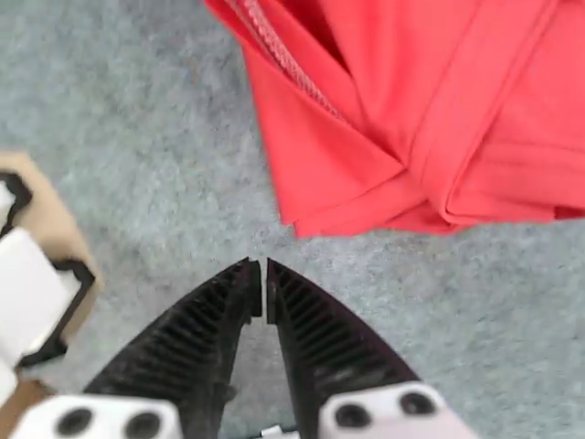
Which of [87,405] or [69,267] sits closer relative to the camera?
[87,405]

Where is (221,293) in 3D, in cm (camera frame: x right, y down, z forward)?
(-1.8, 2.2, 11.5)

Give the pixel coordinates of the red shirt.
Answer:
[402, 110]

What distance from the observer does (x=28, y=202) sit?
0.21 meters

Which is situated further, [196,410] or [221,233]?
[221,233]

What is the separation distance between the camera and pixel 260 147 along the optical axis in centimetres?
18.4

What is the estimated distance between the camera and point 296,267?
8.44 inches

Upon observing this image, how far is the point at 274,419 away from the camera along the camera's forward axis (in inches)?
10.62

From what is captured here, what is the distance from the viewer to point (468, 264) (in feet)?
0.68

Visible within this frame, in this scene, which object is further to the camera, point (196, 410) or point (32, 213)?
point (32, 213)

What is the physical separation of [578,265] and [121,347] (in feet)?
0.83

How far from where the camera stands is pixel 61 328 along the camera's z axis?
23.0 centimetres

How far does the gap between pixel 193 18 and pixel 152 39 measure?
0.02 m

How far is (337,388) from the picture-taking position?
83 mm

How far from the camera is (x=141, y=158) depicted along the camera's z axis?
19.1 centimetres

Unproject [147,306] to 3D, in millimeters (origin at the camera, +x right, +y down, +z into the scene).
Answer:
(-78, 52, 233)

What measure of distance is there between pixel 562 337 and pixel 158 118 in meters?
0.23

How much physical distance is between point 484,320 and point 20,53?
0.25 m
